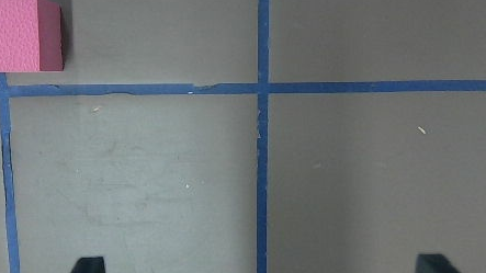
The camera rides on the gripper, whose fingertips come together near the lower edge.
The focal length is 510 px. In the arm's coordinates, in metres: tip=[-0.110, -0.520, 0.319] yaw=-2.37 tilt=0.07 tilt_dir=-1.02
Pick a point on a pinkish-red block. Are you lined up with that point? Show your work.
Pinkish-red block: pixel (10, 32)
Where the gripper would land: (238, 135)
Gap right in the image ≈ -0.182 m
Gap up in the image ≈ 0.093 m
Image right, in the arm's axes = (cos(yaw), sin(yaw)) = (cos(-2.37), sin(-2.37)) = (-0.717, -0.697)
Image up, in the arm's axes = (-sin(yaw), cos(yaw)) = (0.697, -0.717)
Move = gap right * image right + gap up * image up = -0.182 * (-0.717, -0.697) + 0.093 * (0.697, -0.717) = (0.195, 0.060) m
Goal = tip + move = (-0.110, -0.520) + (0.195, 0.060) = (0.085, -0.460) m
Distance to move = sqrt(0.195^2 + 0.060^2) = 0.204 m
Lined up (within 0.02 m)? 0.204 >= 0.02, so no
